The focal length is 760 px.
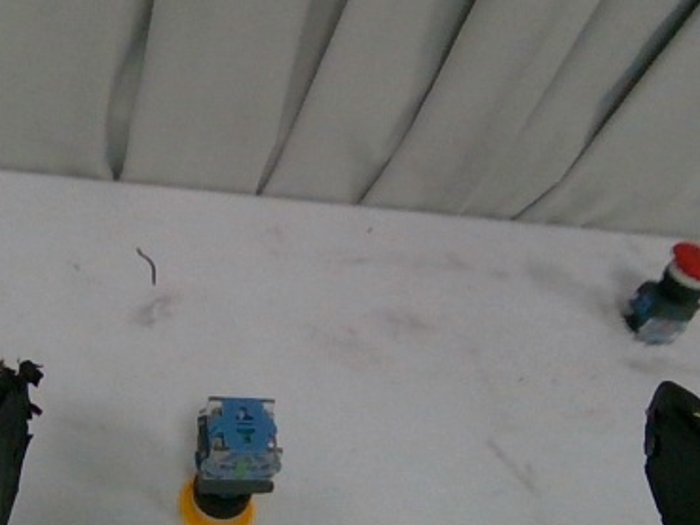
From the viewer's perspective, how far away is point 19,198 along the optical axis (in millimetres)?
513

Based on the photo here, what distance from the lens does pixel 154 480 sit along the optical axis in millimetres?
396

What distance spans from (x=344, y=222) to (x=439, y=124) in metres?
0.112

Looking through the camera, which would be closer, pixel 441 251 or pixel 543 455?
pixel 543 455

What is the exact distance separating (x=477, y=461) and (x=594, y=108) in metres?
0.272

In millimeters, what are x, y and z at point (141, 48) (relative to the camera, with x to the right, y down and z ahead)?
(-133, -137, 466)

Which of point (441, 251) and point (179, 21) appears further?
point (441, 251)

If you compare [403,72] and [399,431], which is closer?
[399,431]

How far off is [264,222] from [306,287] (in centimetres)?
6.9

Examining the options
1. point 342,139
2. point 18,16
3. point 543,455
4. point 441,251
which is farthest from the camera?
point 441,251

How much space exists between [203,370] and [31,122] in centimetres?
21.0

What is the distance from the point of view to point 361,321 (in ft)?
1.743

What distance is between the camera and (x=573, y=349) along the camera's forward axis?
0.578m

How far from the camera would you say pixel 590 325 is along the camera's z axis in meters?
0.604

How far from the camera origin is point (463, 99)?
530 millimetres

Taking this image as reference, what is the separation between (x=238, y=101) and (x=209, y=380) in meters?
0.188

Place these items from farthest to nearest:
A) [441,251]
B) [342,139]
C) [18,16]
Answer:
[441,251], [342,139], [18,16]

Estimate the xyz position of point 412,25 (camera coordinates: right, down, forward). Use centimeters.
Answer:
(4.0, -15.4, 48.8)

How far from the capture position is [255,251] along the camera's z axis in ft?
1.802

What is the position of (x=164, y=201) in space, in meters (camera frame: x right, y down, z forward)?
(-0.140, -0.046, 0.558)

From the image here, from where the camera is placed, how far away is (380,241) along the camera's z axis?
1.973 feet

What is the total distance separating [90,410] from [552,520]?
27.3 centimetres

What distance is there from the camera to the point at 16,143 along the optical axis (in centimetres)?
50.8
